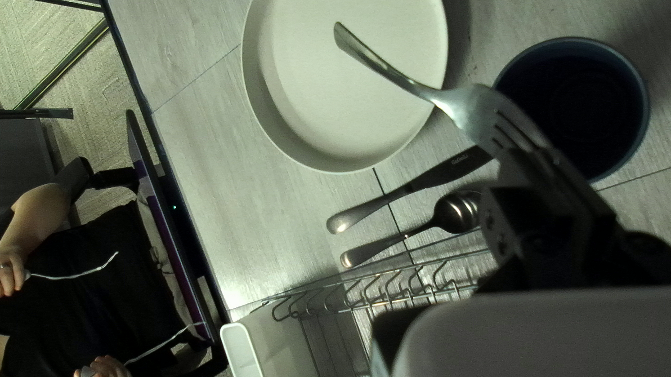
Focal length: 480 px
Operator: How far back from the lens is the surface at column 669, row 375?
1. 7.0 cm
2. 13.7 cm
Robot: 1
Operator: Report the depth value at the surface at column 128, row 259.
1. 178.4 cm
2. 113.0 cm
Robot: 2
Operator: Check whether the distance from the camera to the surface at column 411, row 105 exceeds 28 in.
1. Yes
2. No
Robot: 2
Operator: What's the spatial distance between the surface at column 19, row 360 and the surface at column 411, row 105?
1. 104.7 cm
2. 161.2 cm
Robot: 1
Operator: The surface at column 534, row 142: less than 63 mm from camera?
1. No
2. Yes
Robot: 1
